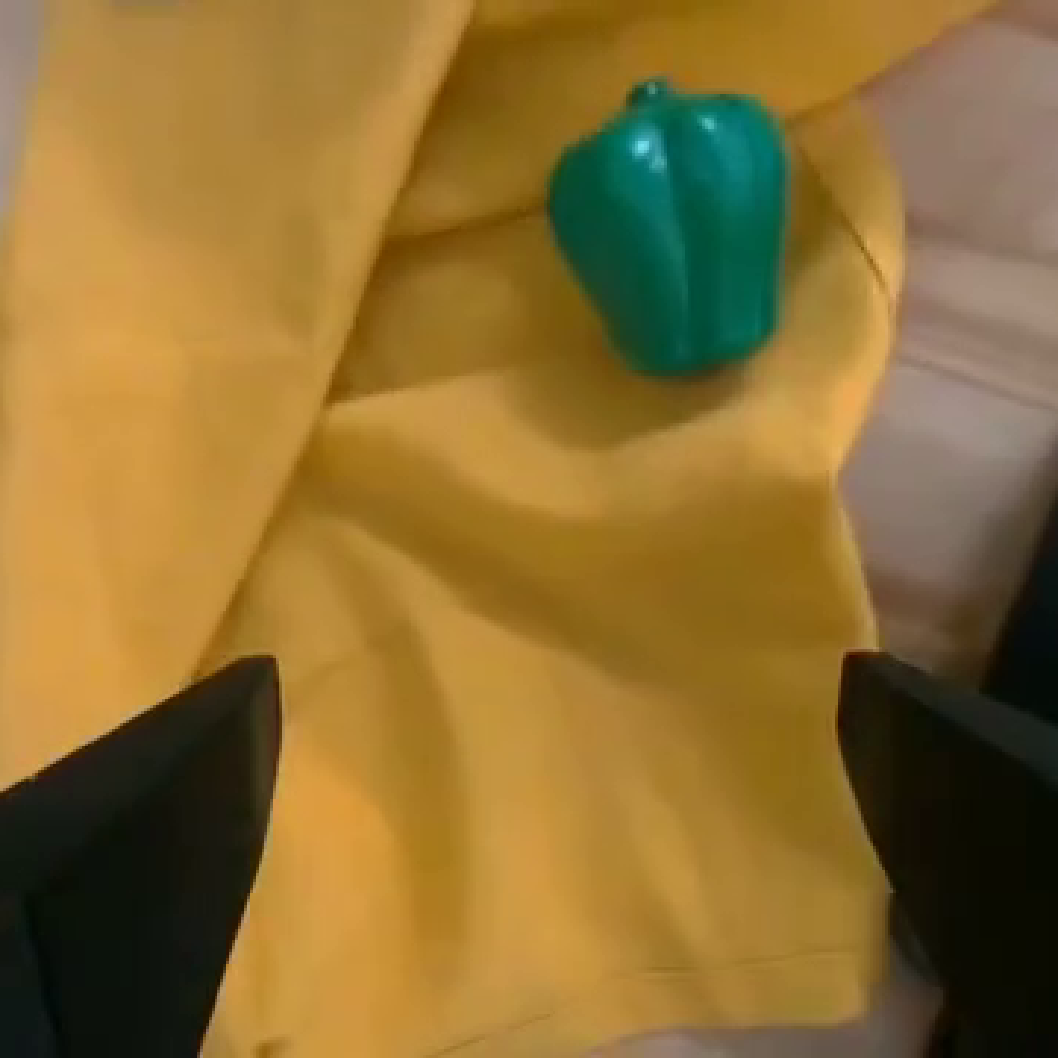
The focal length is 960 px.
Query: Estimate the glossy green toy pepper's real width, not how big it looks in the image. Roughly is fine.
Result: approx. 0.05 m
